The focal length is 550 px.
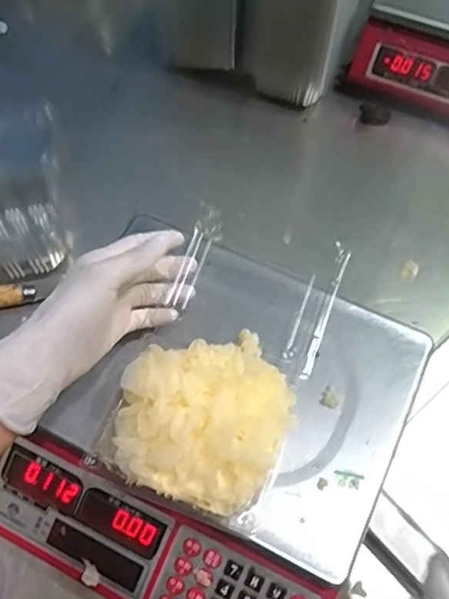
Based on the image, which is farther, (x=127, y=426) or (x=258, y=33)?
(x=258, y=33)

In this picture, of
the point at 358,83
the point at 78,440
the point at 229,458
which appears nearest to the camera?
the point at 229,458

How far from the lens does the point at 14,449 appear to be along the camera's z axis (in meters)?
0.453

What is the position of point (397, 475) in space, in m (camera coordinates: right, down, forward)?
(0.158, 0.161, 0.497)

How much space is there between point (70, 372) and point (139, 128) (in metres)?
0.440

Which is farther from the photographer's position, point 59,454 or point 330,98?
point 330,98

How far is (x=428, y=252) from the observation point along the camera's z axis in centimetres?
63.6

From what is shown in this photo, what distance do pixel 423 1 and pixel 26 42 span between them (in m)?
0.550

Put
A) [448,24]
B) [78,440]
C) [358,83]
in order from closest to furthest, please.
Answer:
1. [78,440]
2. [448,24]
3. [358,83]

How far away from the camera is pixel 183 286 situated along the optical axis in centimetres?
44.4

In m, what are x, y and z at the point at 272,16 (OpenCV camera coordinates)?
(0.055, -0.330, 0.659)

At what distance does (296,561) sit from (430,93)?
59.9 cm

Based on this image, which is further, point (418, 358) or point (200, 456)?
point (418, 358)

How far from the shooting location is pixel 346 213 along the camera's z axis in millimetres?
667

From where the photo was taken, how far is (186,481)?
0.372 metres

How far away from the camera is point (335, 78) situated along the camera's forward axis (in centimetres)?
77.0

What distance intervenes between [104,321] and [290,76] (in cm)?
47.8

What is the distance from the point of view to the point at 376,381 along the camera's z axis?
17.74 inches

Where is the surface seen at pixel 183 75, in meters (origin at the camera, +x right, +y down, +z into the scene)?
(-0.057, -0.305, 0.763)

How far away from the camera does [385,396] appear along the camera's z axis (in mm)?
445

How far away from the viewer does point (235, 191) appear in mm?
690

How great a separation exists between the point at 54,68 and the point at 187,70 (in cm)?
19.3

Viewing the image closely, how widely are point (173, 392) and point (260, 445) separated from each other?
71mm
